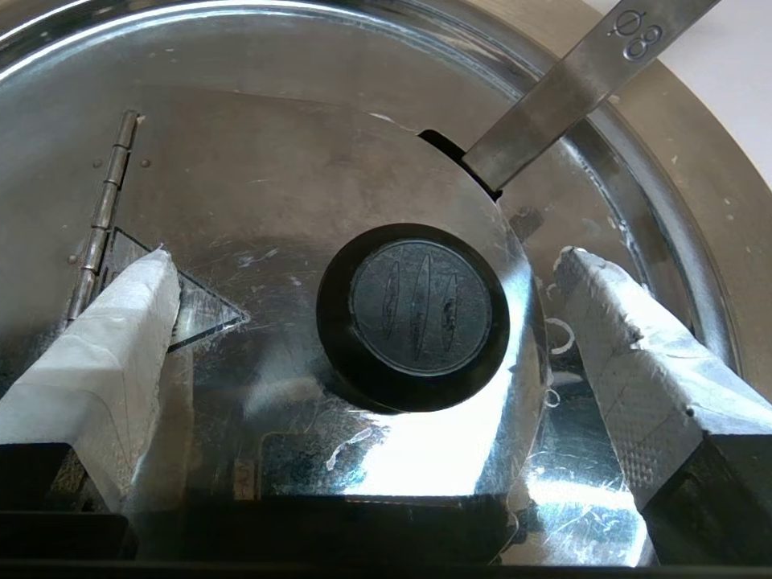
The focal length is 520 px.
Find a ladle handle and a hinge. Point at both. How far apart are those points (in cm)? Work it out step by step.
Ladle handle: at (572, 76), depth ≈ 12.9 cm
Hinge: at (106, 197), depth ≈ 11.1 cm
Offset across the image ≈ 11.3 cm
Depth offset = 12.9 - 11.1 = 1.8 cm
Total distance = √(offset across the image² + depth offset²) = √(11.3² + 1.8²) = 11.4 cm
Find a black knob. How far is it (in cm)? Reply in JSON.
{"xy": [419, 309], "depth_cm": 10.9}
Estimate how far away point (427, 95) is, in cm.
16.1
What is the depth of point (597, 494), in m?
0.096
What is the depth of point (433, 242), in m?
0.116
